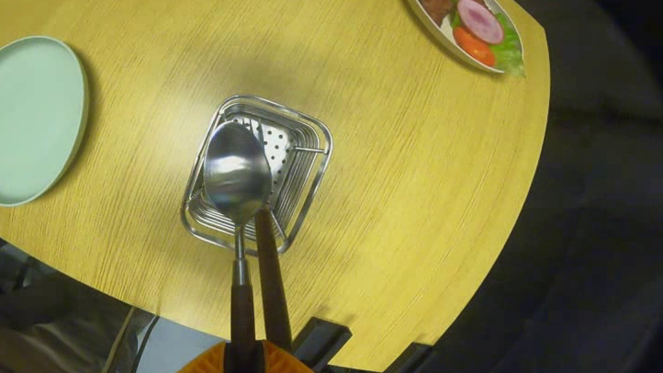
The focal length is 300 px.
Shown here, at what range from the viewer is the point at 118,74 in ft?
0.739

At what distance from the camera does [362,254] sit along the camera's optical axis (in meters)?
0.324

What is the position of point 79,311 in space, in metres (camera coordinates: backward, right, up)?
(-0.318, -0.397, -0.228)

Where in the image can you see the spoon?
[237,176]

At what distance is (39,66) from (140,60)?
4.92 inches

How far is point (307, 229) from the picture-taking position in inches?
11.85

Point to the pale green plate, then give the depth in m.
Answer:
(20, 120), 0.186 m

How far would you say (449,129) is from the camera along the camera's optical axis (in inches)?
13.04

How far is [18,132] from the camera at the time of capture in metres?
0.187

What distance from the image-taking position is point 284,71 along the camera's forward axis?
0.892ft

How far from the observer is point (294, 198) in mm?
291

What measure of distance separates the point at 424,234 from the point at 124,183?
13.08 inches

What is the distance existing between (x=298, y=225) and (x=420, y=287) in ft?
0.628

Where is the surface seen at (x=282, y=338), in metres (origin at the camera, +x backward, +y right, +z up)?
(-0.135, -0.021, -0.089)

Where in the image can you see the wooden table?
[166, 4]

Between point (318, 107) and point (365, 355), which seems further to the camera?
point (365, 355)

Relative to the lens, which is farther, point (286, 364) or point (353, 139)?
point (353, 139)

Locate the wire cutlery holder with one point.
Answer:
[309,160]

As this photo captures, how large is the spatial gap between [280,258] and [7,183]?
32.9 centimetres

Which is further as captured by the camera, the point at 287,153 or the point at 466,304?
the point at 466,304

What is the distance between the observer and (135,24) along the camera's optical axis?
0.725ft
